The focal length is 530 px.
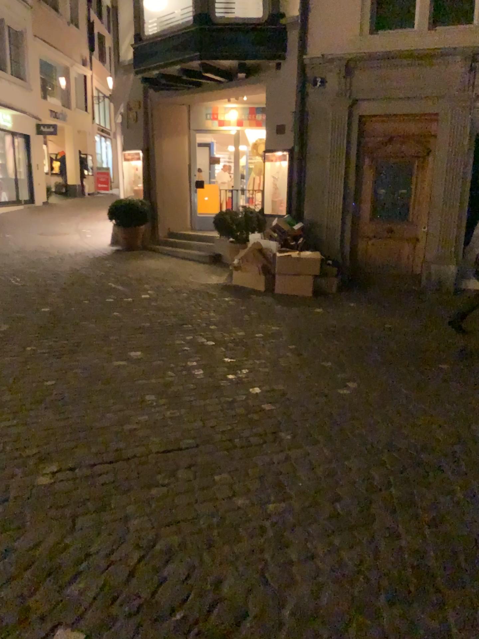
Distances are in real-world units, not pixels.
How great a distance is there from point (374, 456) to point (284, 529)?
2.73 ft

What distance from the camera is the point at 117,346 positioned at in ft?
14.9

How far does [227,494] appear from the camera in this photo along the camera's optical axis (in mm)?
2451

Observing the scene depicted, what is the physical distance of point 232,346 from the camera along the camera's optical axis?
467 cm

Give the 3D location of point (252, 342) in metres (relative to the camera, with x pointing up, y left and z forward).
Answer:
(-0.27, -0.12, 4.84)

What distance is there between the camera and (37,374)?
387 cm

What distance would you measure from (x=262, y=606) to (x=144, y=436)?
4.44 feet

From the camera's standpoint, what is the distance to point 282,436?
3.04 m

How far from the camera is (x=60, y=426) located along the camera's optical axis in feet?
10.0

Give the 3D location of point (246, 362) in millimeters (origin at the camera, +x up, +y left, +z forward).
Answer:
(-400, -69, 4297)

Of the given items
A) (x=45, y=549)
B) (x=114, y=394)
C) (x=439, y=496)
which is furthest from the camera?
(x=114, y=394)

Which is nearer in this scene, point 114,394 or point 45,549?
point 45,549

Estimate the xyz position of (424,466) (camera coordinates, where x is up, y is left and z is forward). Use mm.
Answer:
(-795, -957, 2738)

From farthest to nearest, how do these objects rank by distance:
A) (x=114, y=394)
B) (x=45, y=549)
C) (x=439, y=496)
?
(x=114, y=394) > (x=439, y=496) > (x=45, y=549)

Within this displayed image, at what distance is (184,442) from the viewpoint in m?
2.94

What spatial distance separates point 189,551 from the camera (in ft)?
6.74

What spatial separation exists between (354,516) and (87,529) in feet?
3.69

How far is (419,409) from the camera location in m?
3.50

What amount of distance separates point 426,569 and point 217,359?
2.55m

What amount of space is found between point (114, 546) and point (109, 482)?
473 millimetres

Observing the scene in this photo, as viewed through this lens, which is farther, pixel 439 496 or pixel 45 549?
pixel 439 496

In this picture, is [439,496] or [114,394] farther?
[114,394]

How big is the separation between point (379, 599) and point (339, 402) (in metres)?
1.78
